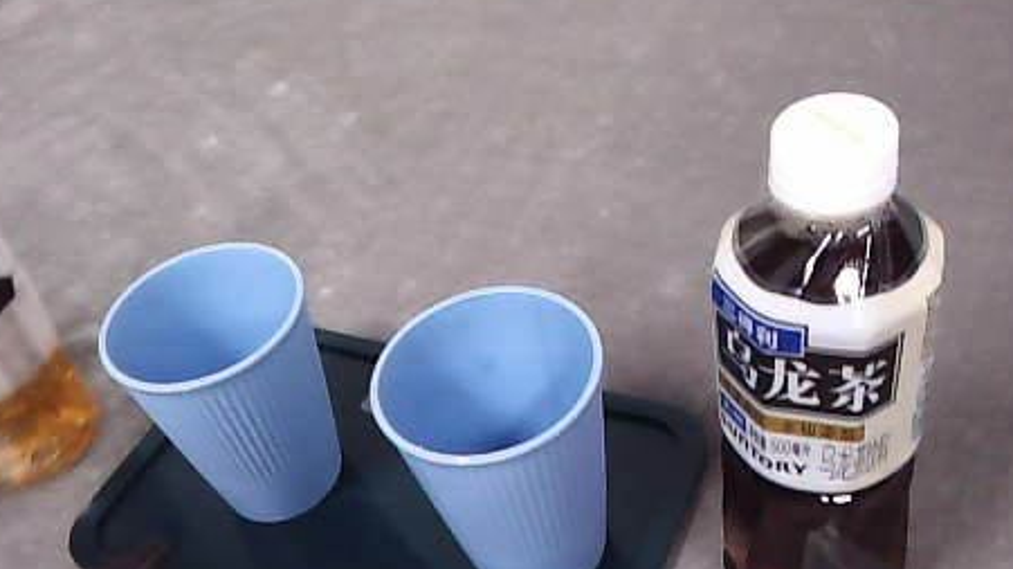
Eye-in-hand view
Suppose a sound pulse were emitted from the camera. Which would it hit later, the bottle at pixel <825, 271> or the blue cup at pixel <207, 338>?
the blue cup
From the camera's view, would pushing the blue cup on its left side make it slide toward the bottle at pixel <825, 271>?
yes
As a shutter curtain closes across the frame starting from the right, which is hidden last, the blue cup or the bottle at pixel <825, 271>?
the blue cup
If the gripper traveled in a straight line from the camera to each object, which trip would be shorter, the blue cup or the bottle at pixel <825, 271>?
the bottle
